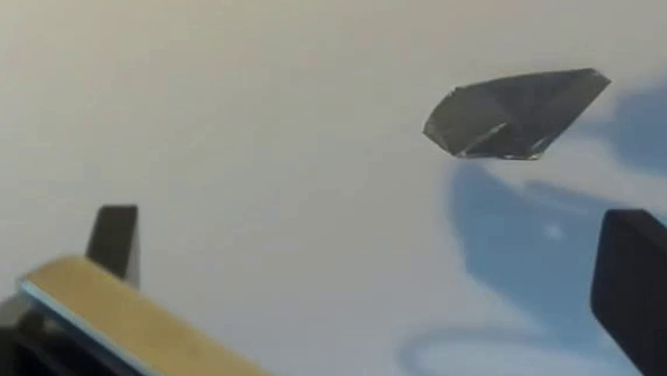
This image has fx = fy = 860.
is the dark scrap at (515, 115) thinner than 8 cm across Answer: Yes
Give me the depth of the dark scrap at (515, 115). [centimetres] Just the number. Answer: 35.4
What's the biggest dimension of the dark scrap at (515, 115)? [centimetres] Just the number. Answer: 6.5
